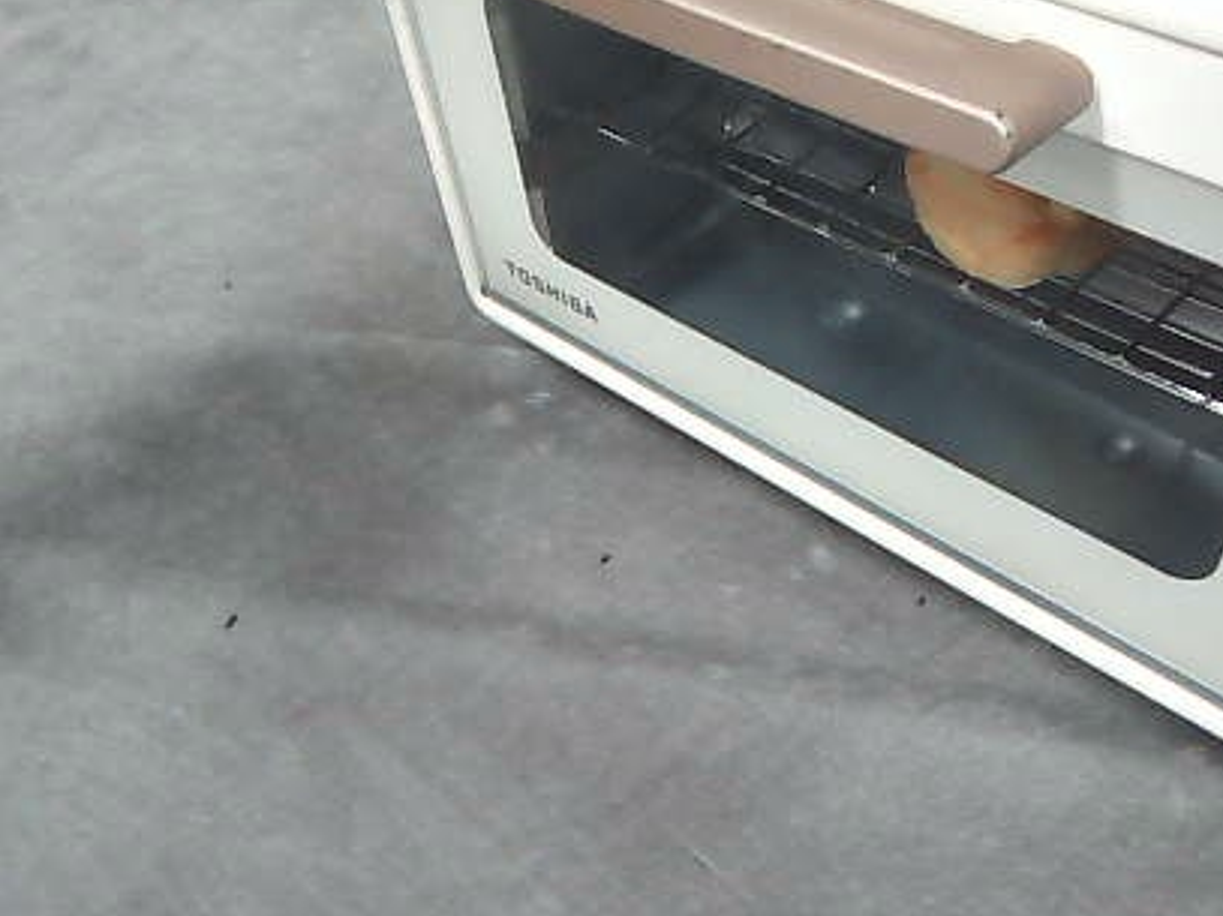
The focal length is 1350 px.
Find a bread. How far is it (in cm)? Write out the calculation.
Location: (1002, 232)
Edge pixels: (910, 199), (1090, 267)
Apparent size = √((1090 - 910)² + (267 - 199)²) = 192 px
Physical size ≈ 4.6 cm
Depth = focal length · physical size / apparent size = 1350 · 4.6 / 192 = 32.3 cm
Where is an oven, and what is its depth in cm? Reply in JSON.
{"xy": [1113, 316], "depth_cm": 40.8}
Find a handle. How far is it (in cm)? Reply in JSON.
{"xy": [966, 97], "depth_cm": 23.6}
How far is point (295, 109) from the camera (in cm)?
61.1
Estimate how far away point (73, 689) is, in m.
0.44
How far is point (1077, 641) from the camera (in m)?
0.36
